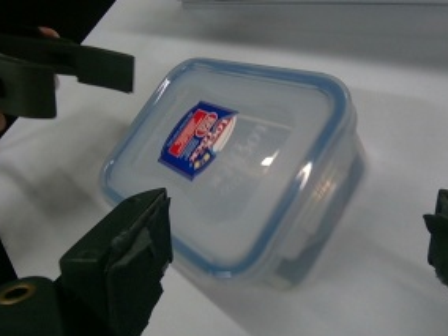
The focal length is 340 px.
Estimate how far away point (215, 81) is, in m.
0.172
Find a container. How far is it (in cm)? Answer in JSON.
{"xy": [237, 158], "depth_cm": 13.8}
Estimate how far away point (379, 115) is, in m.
0.176
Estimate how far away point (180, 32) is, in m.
0.326
